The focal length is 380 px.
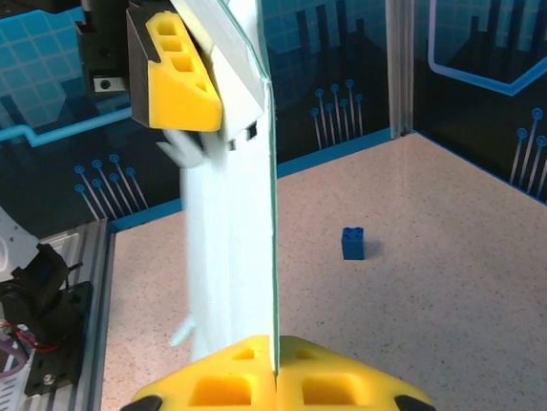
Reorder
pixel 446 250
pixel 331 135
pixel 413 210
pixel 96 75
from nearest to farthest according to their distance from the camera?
pixel 96 75 → pixel 446 250 → pixel 413 210 → pixel 331 135

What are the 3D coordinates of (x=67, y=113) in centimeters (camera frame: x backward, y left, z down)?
(-70.6, 39.1, -17.5)

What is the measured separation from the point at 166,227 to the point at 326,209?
0.319m

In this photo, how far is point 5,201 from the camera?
2.460ft

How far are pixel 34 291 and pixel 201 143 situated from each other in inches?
15.82

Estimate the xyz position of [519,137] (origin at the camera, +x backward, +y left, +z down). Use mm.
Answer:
(-621, -410, -114)

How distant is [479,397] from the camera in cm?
37.5

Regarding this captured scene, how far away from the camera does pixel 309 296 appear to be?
531 mm

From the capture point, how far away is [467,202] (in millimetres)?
631

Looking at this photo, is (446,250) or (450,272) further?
(446,250)

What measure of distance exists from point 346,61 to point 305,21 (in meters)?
0.127

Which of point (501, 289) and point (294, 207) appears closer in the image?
point (501, 289)

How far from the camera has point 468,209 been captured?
61.4 centimetres

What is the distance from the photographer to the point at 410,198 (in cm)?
67.0

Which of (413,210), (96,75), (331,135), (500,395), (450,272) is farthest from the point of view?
(331,135)

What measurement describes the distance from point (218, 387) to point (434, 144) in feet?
2.736

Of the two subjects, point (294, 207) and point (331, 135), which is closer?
point (294, 207)

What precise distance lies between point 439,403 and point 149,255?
1.697 feet

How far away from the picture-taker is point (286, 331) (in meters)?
0.491

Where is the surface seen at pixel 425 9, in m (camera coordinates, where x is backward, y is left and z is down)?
(-0.747, -0.301, -0.389)

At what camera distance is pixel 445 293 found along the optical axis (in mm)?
488

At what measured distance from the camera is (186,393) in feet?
0.212

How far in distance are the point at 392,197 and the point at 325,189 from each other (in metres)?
0.133
